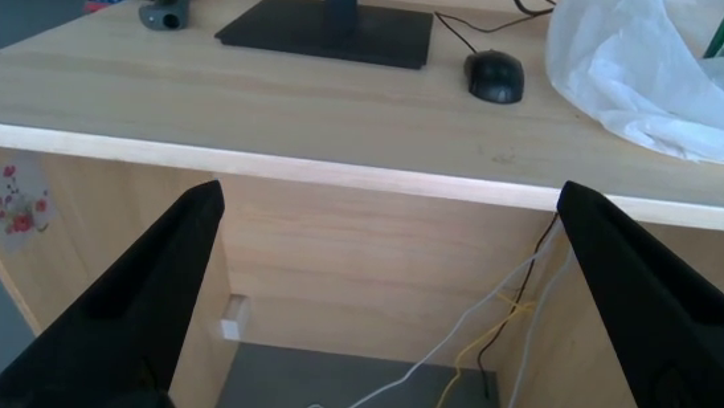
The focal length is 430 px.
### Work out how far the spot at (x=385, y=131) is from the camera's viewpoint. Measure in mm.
~334mm

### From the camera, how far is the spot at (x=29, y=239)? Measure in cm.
~45.6cm

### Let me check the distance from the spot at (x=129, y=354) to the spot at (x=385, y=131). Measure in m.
~0.278m

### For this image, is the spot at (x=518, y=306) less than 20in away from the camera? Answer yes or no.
no

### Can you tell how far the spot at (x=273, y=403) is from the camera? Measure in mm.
~1063mm

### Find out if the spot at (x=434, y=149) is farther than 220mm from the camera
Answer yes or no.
yes

